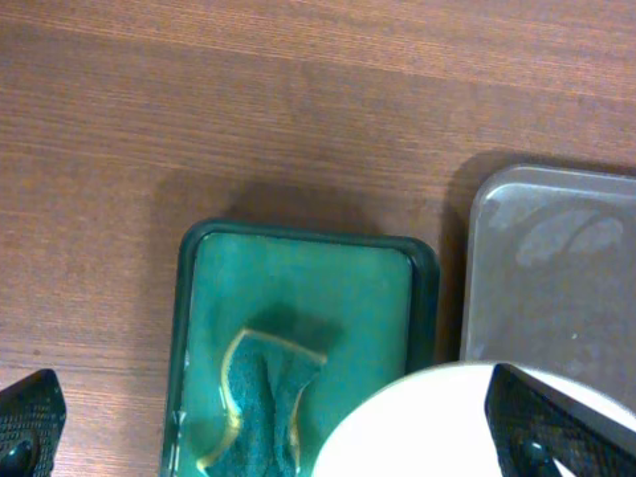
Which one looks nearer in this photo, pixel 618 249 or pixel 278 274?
pixel 278 274

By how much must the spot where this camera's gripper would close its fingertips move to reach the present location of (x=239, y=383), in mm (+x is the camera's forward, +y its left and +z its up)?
(215, 48, -72)

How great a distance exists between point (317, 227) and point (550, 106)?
0.233 meters

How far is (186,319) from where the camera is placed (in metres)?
0.327

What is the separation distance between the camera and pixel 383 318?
1.154 feet

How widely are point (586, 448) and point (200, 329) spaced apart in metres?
0.294

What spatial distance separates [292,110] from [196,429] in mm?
266

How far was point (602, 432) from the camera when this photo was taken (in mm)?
71

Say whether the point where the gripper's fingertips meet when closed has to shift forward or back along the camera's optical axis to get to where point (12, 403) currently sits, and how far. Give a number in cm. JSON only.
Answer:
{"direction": "back", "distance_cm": 2.1}

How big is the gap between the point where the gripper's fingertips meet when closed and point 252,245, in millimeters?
249

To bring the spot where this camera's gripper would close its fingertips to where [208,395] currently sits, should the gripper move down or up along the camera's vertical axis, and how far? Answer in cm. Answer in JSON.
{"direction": "down", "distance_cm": 8.8}

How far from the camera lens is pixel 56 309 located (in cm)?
31.5

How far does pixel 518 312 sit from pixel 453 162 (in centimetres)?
13.7

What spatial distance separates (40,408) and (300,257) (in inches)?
10.47

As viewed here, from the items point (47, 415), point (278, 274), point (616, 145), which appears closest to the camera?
point (47, 415)

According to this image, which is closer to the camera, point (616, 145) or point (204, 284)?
point (204, 284)

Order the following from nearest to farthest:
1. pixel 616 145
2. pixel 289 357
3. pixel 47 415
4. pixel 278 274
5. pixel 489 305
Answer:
pixel 47 415 < pixel 289 357 < pixel 278 274 < pixel 489 305 < pixel 616 145

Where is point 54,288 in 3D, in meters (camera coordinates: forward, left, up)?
(0.316, 0.205, -0.039)

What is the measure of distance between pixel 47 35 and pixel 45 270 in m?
0.191

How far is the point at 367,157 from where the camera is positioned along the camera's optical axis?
14.35 inches

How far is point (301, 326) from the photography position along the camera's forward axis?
0.341m

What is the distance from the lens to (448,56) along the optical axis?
1.252ft

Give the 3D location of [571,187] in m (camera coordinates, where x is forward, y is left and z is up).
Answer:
(0.389, -0.217, 0.044)

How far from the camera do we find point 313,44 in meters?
0.363

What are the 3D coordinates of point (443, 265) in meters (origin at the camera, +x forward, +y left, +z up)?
(0.368, -0.103, -0.023)

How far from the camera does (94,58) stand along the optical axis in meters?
0.332
